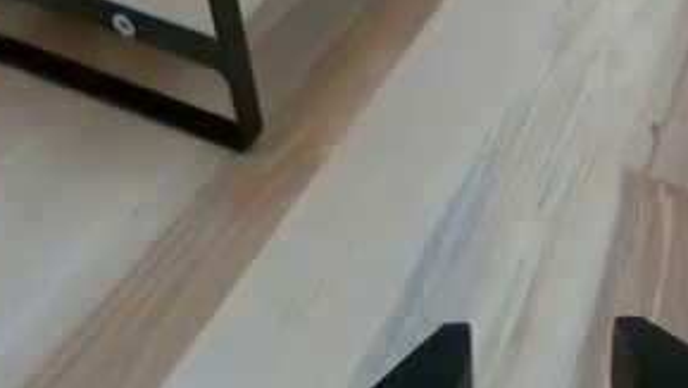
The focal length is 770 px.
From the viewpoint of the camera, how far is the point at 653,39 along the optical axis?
292 millimetres

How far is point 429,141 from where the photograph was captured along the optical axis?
261 mm

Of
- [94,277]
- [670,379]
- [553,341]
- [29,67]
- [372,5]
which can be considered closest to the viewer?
[670,379]

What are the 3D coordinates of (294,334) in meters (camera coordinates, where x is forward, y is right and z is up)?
(0.217, -0.013, -0.039)

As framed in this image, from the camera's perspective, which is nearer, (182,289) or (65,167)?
(182,289)

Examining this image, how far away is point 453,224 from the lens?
238 millimetres

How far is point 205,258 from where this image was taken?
235mm

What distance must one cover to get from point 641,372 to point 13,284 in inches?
7.61

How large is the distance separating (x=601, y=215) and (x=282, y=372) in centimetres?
11.0

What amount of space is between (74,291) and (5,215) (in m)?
0.037

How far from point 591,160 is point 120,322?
155 millimetres

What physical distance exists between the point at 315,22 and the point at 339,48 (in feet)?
0.057

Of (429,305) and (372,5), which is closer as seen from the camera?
(429,305)

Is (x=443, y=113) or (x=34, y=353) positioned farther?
(x=443, y=113)

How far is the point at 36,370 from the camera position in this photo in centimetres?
21.4

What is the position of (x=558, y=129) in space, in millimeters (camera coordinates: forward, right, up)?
(262, 75, 23)

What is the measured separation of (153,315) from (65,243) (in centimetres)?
3.8

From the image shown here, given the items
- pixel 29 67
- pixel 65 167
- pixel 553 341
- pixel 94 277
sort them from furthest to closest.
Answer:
1. pixel 29 67
2. pixel 65 167
3. pixel 94 277
4. pixel 553 341

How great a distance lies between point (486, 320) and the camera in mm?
216

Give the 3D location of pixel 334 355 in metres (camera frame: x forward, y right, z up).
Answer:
(0.212, -0.002, -0.044)

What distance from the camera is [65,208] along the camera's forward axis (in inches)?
9.79

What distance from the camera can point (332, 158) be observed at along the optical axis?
258 mm

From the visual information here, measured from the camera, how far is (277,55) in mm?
291
